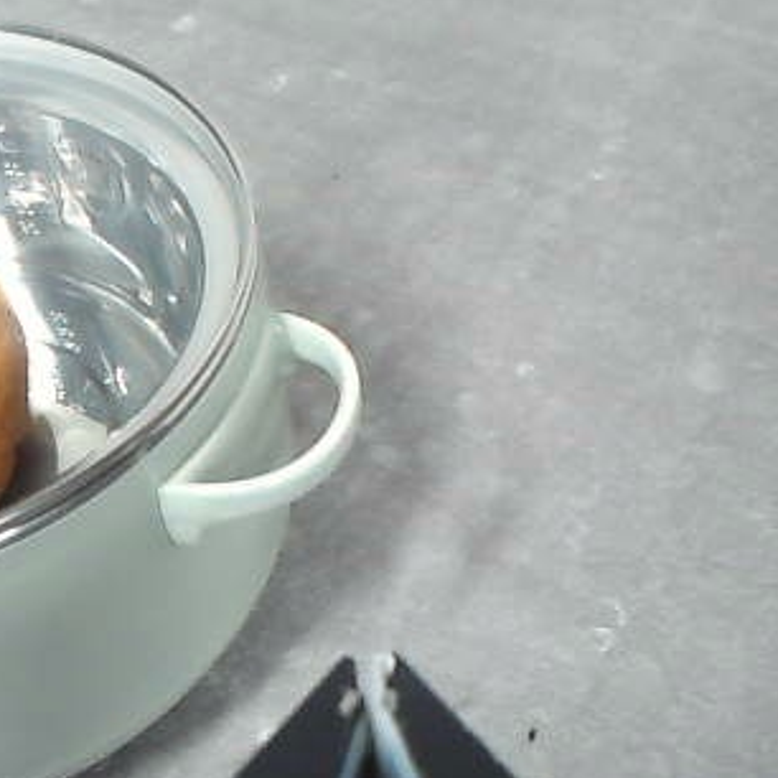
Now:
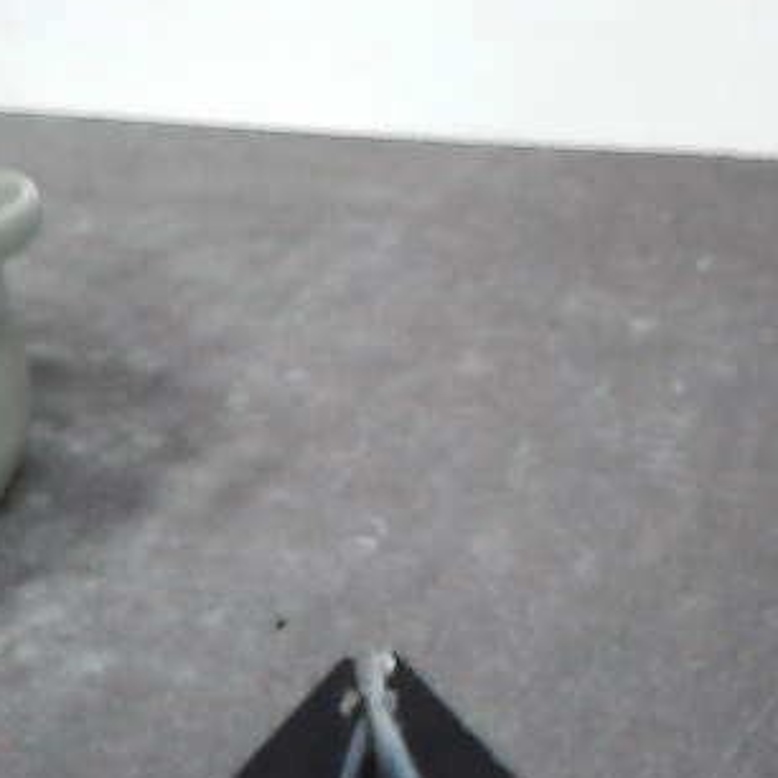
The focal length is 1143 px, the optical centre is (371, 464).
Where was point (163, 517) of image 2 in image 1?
[412, 574]
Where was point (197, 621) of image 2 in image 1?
hidden
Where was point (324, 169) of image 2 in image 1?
[533, 1]
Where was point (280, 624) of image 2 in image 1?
[531, 734]
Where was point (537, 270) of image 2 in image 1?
[774, 220]
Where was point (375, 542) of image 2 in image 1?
[615, 636]
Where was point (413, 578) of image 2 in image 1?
[654, 689]
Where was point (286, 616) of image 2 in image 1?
[535, 725]
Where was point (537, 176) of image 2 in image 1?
[774, 41]
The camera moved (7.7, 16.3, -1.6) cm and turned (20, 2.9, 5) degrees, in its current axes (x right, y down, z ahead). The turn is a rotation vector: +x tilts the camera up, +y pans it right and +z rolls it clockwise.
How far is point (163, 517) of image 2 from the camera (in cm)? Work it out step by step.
Match in image 1: (412, 574)
Lens distortion: small
Corrected for the turn = (412, 574) rotated by (-20, -2.9, -5) degrees = (384, 1006)
Parallax in y = 1006 - 517 = 489 px
Pixels from centre = 1006 - 464 = 542 px
Depth = (focal length · move down - pixels from centre · move ahead) / parallax = (1143 · 16.3 - 542 · (-1.6)) / 489 = (18630.9 - (-867.2)) / 489 = 19498.1 / 489 = 39.9 cm
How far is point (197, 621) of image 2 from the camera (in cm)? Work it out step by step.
Match in image 1: hidden, so can't triangulate
Depth ≈ 35.0 cm
